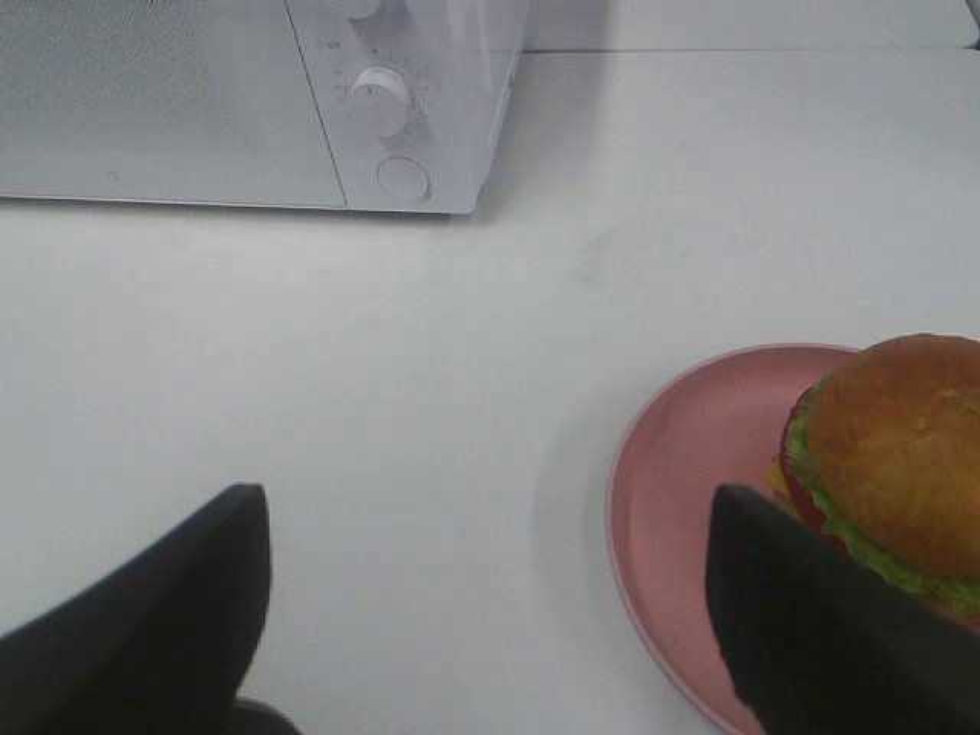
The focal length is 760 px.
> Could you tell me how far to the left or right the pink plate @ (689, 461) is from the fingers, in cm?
10.8 centimetres to the right
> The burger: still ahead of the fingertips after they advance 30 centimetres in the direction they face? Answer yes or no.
no
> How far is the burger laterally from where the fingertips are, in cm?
15.6 centimetres to the right
